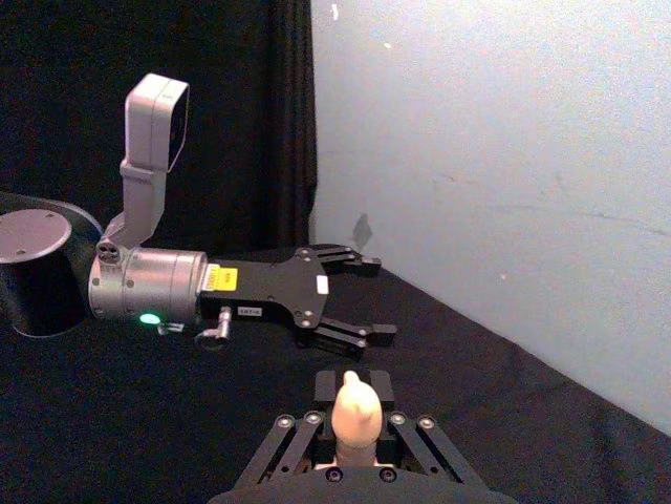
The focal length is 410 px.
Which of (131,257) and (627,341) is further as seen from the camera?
(627,341)

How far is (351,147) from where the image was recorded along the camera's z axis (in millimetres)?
798

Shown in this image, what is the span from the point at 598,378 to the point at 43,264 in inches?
19.94

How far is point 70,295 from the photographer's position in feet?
0.948

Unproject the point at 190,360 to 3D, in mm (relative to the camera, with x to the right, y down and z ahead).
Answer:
(-157, 119, 453)

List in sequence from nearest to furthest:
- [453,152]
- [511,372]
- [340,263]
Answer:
[340,263], [511,372], [453,152]

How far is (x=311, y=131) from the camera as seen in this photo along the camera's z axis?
0.915m

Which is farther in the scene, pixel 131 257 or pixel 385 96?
pixel 385 96

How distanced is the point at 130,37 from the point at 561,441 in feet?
2.917

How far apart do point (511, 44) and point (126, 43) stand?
2.177 feet

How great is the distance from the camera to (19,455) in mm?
317

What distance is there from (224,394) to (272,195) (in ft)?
2.016

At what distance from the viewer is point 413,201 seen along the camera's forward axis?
655 mm

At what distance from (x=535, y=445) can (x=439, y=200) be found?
1.153 feet

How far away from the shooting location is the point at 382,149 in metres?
0.711

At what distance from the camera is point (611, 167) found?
388 mm

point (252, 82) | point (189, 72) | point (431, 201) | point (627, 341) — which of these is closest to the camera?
point (627, 341)

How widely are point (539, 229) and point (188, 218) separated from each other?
69.2cm

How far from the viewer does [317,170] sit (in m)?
0.942

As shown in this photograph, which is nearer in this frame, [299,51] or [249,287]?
[249,287]

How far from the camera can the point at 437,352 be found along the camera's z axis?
0.483m

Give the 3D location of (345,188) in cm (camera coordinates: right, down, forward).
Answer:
(2.5, -13.0, 84.0)

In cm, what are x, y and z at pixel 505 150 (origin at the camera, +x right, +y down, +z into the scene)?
(20.6, -12.1, 49.1)
